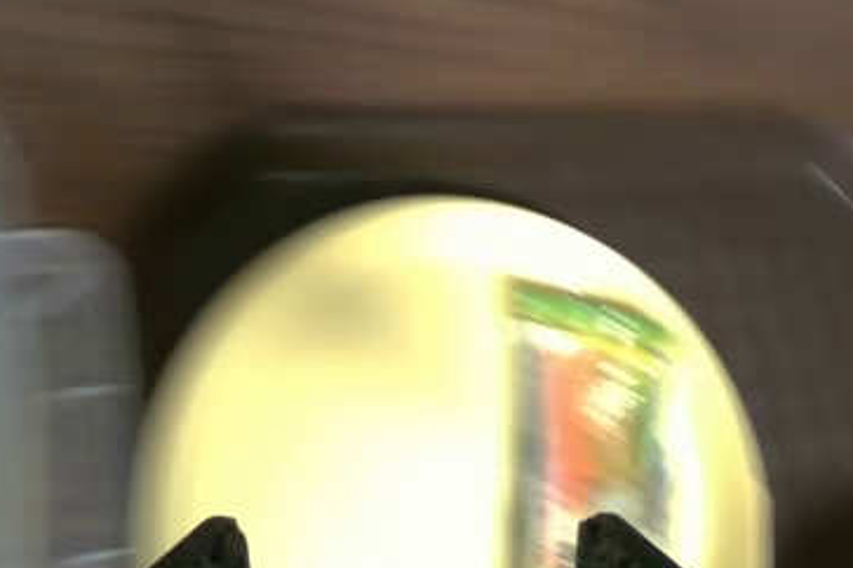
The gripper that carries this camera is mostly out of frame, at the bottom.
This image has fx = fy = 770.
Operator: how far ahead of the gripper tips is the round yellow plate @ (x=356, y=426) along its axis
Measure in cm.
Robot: ~12.1 cm.
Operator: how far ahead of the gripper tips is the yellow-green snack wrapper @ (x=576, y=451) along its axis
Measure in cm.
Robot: ~12.1 cm.
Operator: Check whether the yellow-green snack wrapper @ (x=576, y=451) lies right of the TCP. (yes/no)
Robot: Yes.
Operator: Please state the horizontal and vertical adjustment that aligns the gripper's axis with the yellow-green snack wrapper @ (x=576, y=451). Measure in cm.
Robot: 5.4 cm to the right, then 7.9 cm down.
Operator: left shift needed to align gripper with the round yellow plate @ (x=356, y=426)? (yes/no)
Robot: Yes.
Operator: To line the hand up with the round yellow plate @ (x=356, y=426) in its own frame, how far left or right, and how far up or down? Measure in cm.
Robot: 1.5 cm to the left, then 6.9 cm down.
